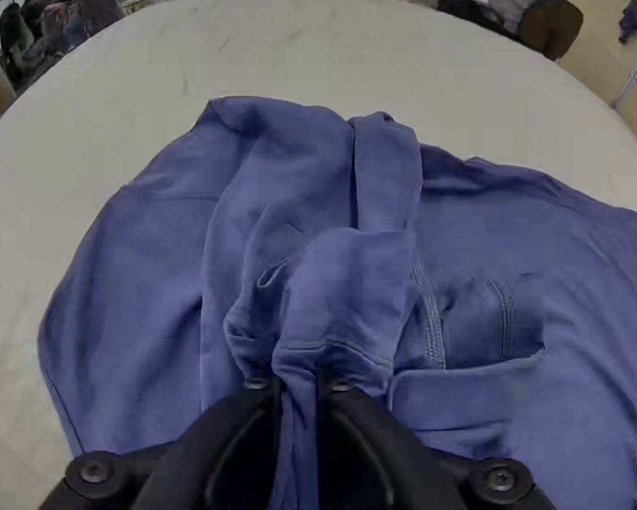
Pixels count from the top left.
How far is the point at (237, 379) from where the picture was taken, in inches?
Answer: Its depth is about 3.6 in.
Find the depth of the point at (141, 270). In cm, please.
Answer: 10.8 cm or so.
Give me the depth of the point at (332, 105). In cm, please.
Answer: Roughly 17.7 cm.
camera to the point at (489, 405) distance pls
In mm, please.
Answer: I'd estimate 91 mm.
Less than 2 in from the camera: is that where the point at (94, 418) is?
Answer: No.
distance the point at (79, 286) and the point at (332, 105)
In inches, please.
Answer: ~7.7 in
